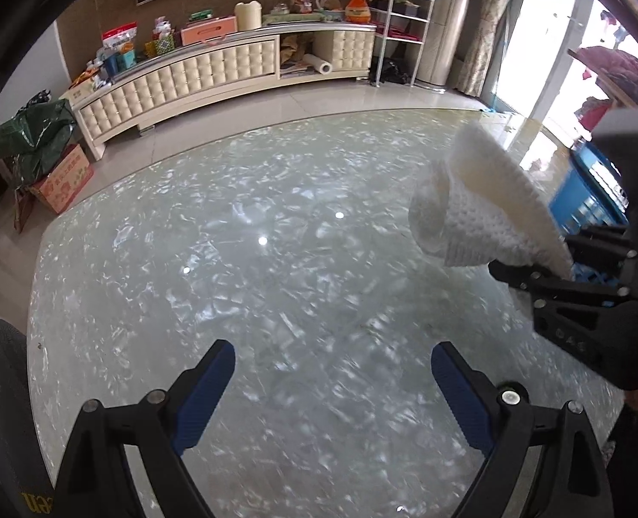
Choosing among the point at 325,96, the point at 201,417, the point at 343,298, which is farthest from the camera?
the point at 325,96

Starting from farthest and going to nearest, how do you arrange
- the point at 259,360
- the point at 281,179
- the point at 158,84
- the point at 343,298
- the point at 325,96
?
1. the point at 325,96
2. the point at 158,84
3. the point at 281,179
4. the point at 343,298
5. the point at 259,360

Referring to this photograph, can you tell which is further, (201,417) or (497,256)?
(497,256)

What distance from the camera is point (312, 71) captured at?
1231 millimetres

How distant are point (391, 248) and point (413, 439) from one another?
153mm

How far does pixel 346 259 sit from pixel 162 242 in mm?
170

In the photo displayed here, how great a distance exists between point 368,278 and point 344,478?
15.0 cm

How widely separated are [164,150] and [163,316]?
44.27 inches

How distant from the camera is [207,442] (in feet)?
0.438

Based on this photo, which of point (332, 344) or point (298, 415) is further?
point (332, 344)

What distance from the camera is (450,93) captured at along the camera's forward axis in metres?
1.481

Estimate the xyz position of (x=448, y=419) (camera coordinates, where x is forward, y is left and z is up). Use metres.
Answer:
(0.144, -0.092, -0.114)

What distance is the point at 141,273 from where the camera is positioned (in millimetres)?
196

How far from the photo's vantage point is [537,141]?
0.385 metres

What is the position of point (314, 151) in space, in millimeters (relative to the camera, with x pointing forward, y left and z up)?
(282, 6, 123)

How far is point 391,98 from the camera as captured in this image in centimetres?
128.6

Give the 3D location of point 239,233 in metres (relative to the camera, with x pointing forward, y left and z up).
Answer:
(0.220, 0.069, 0.022)

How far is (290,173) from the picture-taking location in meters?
0.261

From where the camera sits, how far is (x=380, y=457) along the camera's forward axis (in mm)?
133

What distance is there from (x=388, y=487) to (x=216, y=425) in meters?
0.125

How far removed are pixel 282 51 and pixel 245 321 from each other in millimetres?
1598

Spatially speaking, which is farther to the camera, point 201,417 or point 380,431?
point 380,431

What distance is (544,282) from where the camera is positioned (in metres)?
0.117
